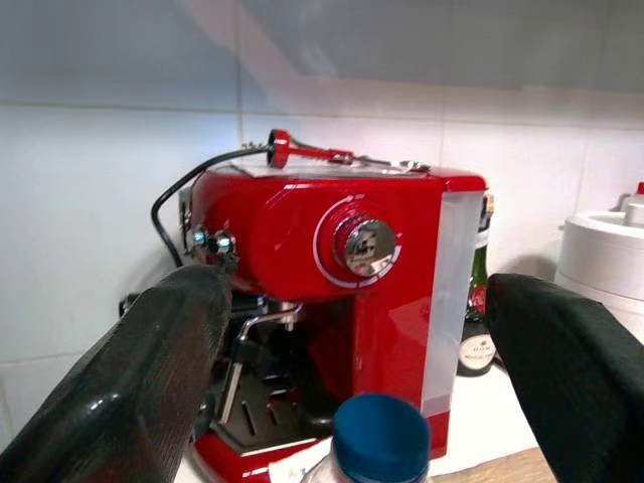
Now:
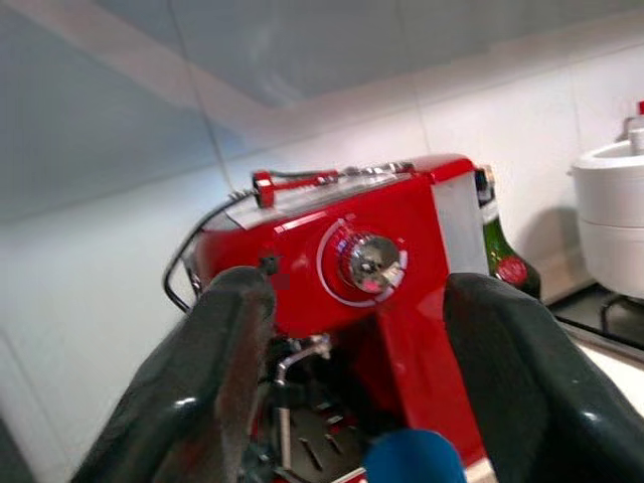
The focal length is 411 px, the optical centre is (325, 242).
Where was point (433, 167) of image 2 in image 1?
[448, 176]
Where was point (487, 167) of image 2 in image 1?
[490, 197]
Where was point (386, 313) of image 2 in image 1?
[364, 301]
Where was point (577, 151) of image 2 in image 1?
[571, 209]
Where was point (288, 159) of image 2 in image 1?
[305, 130]
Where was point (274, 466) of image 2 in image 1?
[210, 420]
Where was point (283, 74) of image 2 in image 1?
[325, 47]
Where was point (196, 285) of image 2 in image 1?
[186, 221]
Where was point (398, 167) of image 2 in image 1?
[416, 166]
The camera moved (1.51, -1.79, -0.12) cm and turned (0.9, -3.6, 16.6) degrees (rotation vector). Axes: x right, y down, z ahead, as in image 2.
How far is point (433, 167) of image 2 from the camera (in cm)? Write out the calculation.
Same point in image 1: (448, 176)
Lens distortion: small
Without the rotation = (448, 176) rotated by (-0.9, 3.6, -16.6) degrees = (452, 145)
Shift in y = 145 - 167 = -22 px
Pixels from centre = 145 - 242 = -97 px
Depth = (focal length * move down - pixels from centre * move ahead) / shift = (411 * (-1.79) - (-97) * (-0.12)) / (-22) = (-735.69 - 11.64) / (-22) = -747.33 / (-22) = 34.0 cm
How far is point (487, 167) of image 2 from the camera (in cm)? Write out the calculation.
Same point in image 1: (490, 197)
Lens distortion: small
Without the rotation = (490, 197) rotated by (-0.9, 3.6, -16.6) degrees = (500, 152)
Shift in y = 152 - 167 = -15 px
Pixels from centre = 152 - 242 = -90 px
Depth = (focal length * move down - pixels from centre * move ahead) / shift = (411 * (-1.79) - (-90) * (-0.12)) / (-15) = (-735.69 - 10.8) / (-15) = -746.49 / (-15) = 49.8 cm
